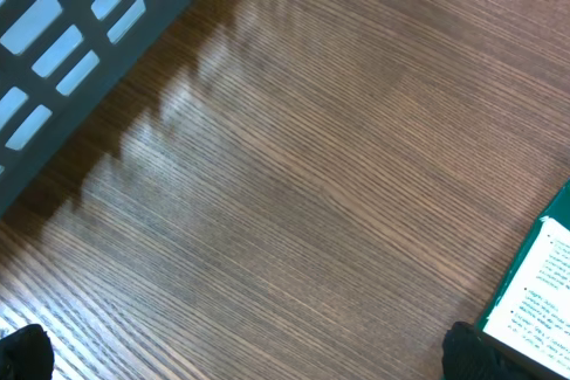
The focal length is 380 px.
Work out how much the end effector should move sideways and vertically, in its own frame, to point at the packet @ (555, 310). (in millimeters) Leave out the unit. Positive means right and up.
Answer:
(165, -65)
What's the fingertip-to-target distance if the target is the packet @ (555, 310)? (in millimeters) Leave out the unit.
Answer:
198
